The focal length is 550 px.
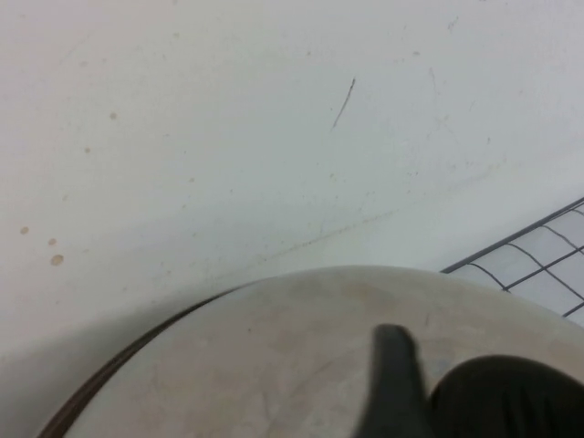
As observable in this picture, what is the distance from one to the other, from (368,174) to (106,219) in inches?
7.62

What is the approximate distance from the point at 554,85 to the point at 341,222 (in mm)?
253

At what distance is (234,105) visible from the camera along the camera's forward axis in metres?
0.28

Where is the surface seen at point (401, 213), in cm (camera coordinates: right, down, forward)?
(9.1, -1.1, 44.6)

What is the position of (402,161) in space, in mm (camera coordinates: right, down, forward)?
(86, -50, 415)

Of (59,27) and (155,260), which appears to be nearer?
(59,27)

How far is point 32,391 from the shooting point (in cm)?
29.6

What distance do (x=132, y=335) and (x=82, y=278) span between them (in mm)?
59

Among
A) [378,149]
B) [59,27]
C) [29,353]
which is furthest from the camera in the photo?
[378,149]

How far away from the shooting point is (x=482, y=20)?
0.39m

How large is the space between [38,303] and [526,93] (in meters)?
0.41

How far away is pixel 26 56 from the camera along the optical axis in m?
0.21

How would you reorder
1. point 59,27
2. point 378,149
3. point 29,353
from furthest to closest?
point 378,149 > point 29,353 > point 59,27

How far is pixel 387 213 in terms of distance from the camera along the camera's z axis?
1.423 feet

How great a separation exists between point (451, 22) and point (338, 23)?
11.1cm

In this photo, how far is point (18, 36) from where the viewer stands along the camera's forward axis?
209 mm

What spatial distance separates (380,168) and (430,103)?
0.06 m

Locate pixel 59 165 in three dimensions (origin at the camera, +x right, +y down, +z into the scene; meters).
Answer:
(-0.101, -0.027, 0.244)

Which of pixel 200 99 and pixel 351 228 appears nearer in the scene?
pixel 200 99

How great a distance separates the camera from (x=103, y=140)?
0.822 feet

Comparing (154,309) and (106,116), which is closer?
(106,116)

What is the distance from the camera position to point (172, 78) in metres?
0.25

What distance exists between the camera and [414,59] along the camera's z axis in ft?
1.19
